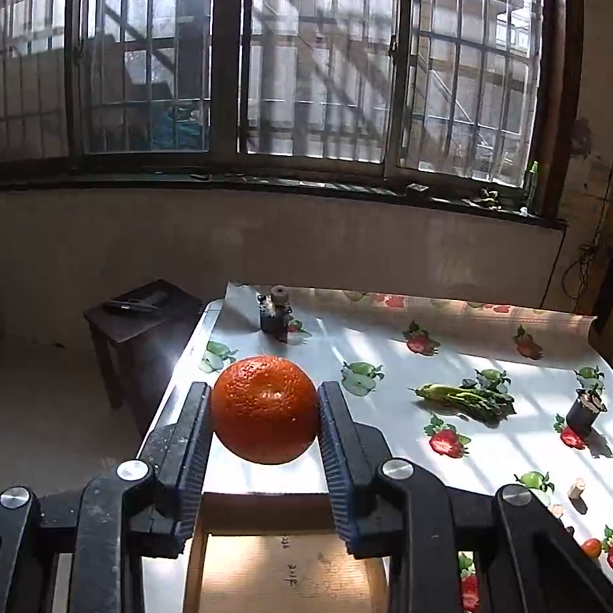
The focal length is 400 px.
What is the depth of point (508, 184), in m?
1.346
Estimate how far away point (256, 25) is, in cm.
120.6
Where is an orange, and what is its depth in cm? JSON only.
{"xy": [265, 400], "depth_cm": 10.7}
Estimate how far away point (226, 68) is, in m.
1.280
